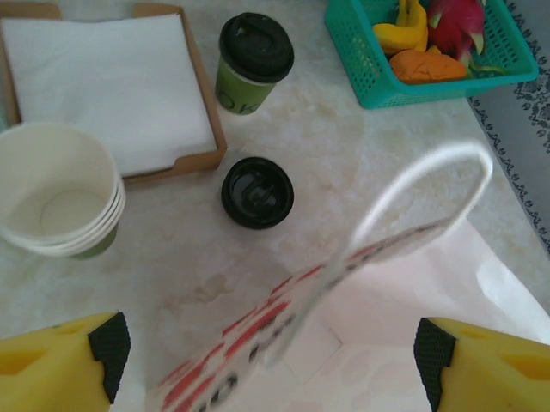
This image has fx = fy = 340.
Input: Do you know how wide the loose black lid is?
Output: approx. 8.9 cm
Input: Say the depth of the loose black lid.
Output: approx. 43.0 cm
